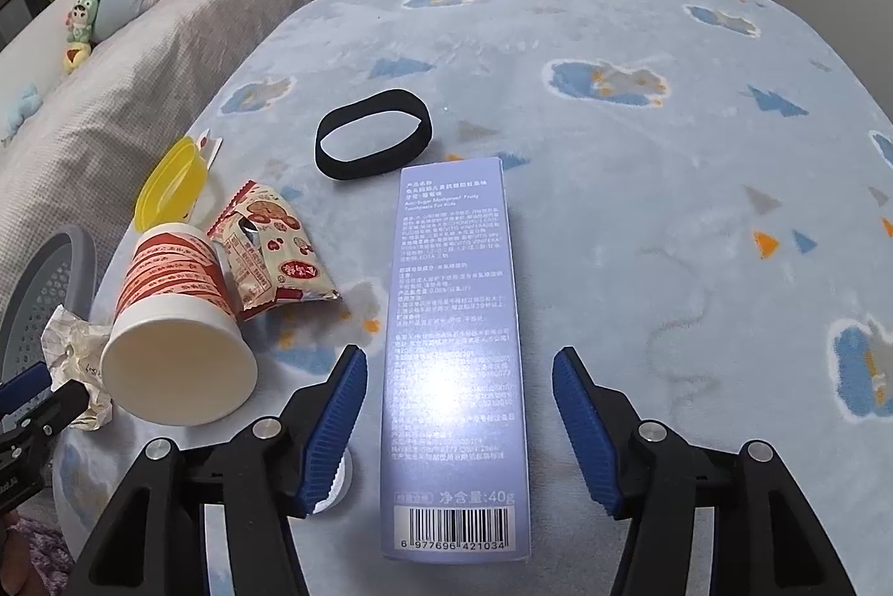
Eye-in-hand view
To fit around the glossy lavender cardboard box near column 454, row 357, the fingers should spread 4.3cm.
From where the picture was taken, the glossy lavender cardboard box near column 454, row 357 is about 11.9cm away.
